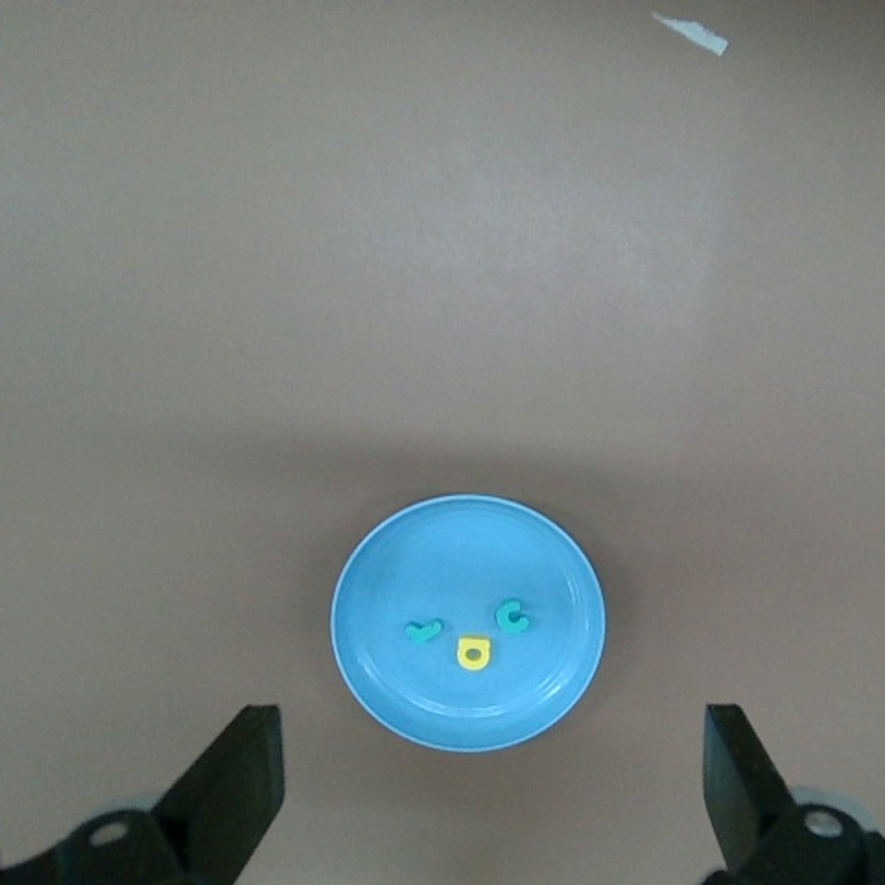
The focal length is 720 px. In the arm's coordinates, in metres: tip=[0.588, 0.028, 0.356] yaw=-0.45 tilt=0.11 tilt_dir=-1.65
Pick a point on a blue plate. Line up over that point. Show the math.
Blue plate: at (467, 618)
Where the gripper would land: (506, 442)
Offset right in the picture ≈ -0.033 m
Offset up in the picture ≈ -0.132 m
Picture right, in the arm's axes = (cos(yaw), sin(yaw)) = (cos(-0.45), sin(-0.45)) = (0.900, -0.435)
Picture up, in the arm's axes = (-sin(yaw), cos(yaw)) = (0.435, 0.900)
Move = offset right × picture right + offset up × picture up = -0.033 × (0.900, -0.435) + (-0.132) × (0.435, 0.900) = (-0.087, -0.104) m
Target = tip + move = (0.588, 0.028) + (-0.087, -0.104) = (0.501, -0.076) m
Length of the move = √((-0.087)² + (-0.104)²) = 0.136 m
Lined up before moving (within 0.02 m)? 0.136 ≥ 0.02, so no
